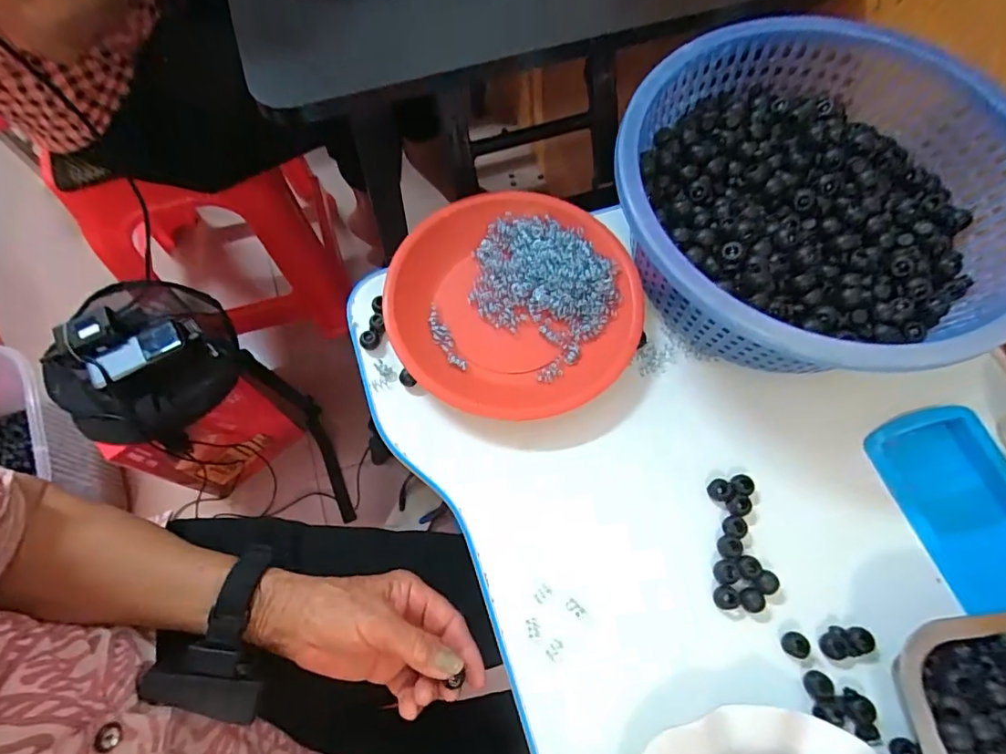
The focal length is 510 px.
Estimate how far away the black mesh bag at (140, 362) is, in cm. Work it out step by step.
Endpoints: (40, 362), (239, 362)
True size ≈ 28.3 cm
Apparent size = 239 − 40 = 199 px
Depth = focal length × true size / apparent size = 510 × 28.3 / 199 = 72.5 cm
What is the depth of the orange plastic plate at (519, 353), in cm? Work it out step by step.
Endpoints: (382, 306), (644, 306)
True size ≈ 20.8 cm
Apparent size = 644 − 382 = 262 px
Depth = focal length × true size / apparent size = 510 × 20.8 / 262 = 40.5 cm
